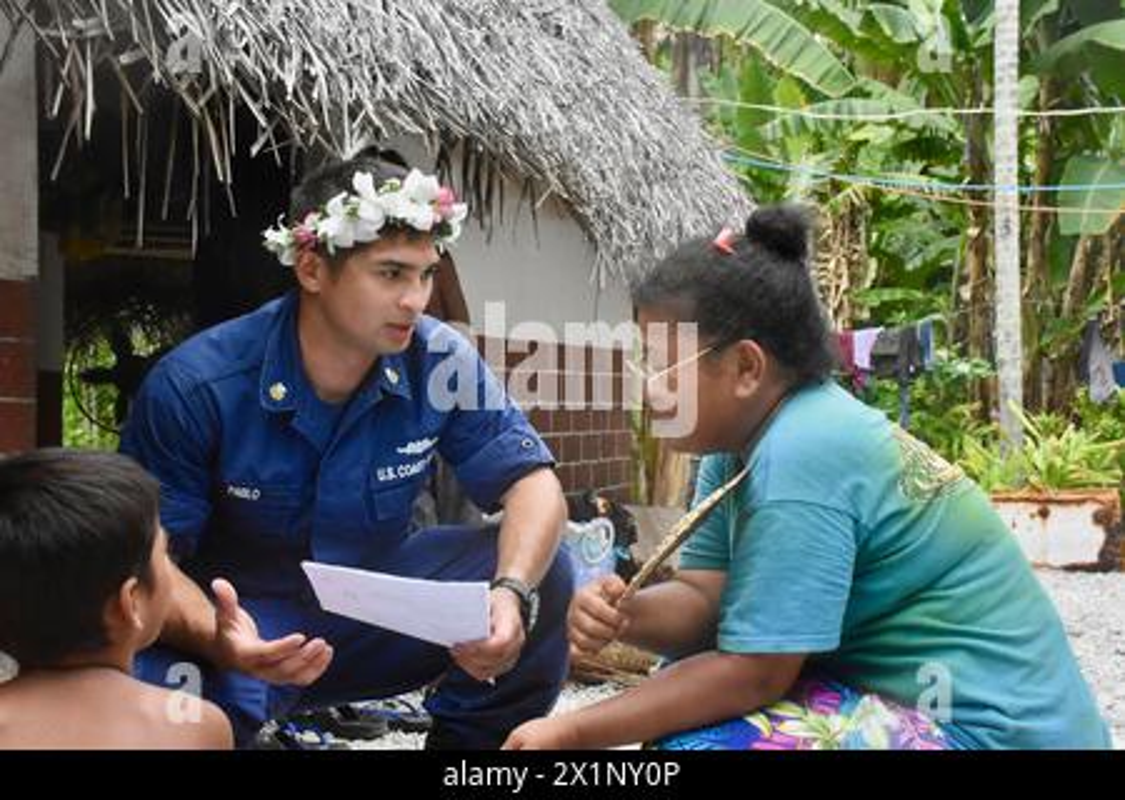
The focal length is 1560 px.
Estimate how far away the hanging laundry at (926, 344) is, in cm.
1018.8
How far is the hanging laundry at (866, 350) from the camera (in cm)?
965.6
